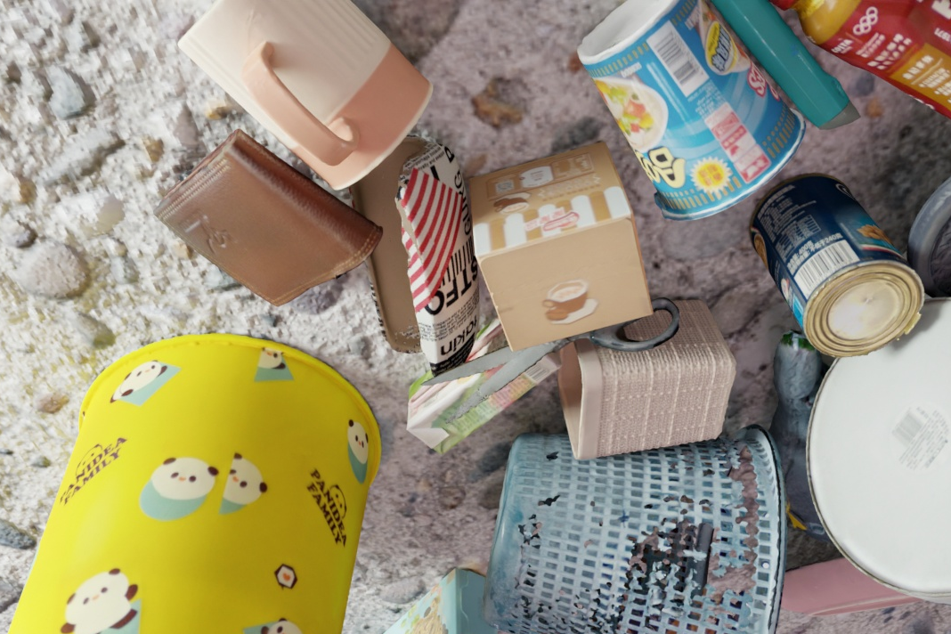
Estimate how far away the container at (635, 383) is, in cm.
59.7
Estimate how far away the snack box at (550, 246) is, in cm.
51.4
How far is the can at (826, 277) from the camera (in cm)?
53.5
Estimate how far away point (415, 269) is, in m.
0.50
